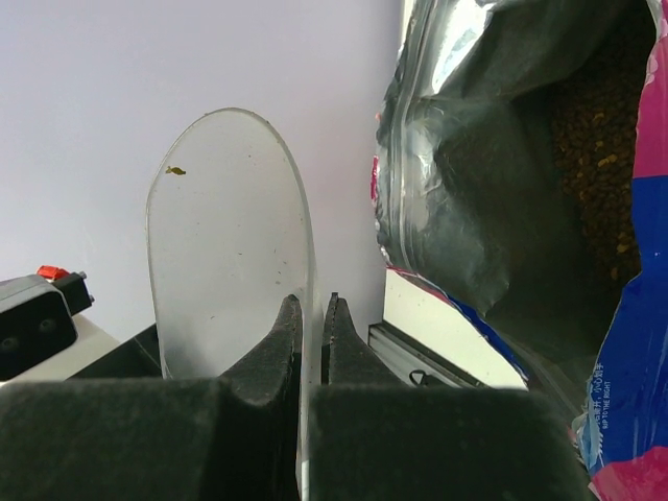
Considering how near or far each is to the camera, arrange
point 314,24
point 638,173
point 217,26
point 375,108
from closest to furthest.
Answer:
point 638,173, point 217,26, point 314,24, point 375,108

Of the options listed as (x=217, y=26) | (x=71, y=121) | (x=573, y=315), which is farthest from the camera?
(x=217, y=26)

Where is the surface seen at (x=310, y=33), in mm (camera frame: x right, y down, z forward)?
(-45, -371, 691)

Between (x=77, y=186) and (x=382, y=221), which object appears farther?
(x=77, y=186)

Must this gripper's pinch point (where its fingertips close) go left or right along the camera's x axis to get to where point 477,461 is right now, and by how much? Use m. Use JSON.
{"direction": "right", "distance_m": 0.016}

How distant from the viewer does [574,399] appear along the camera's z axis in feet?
0.524

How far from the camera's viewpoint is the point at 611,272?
0.305 meters

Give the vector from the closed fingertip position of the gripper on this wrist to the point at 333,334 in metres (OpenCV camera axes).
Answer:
(0.005, 0.001, -0.044)

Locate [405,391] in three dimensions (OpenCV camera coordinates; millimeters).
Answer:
(6, 11, 33)

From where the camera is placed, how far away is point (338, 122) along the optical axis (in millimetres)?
746

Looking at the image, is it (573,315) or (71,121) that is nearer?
(573,315)

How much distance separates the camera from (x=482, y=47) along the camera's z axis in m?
0.217

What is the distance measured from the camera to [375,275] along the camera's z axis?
0.848 metres

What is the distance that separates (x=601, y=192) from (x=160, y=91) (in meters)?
0.588

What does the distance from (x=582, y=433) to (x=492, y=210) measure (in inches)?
6.09

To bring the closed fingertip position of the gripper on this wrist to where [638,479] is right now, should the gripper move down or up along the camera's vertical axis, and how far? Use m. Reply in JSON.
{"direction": "down", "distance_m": 0.058}

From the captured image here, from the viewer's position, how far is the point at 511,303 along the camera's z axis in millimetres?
257

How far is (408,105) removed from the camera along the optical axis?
231 mm

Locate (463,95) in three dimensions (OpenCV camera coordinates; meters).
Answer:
(0.073, -0.091, 0.235)

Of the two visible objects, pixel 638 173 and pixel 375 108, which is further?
pixel 375 108

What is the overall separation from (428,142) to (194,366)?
18.0 cm

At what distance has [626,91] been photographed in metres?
0.286

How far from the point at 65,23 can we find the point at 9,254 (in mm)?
322

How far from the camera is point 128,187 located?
61.4cm

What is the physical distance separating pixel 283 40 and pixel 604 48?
516mm

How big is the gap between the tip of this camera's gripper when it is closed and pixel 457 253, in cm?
12.6

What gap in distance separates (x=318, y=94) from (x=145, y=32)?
0.282 metres
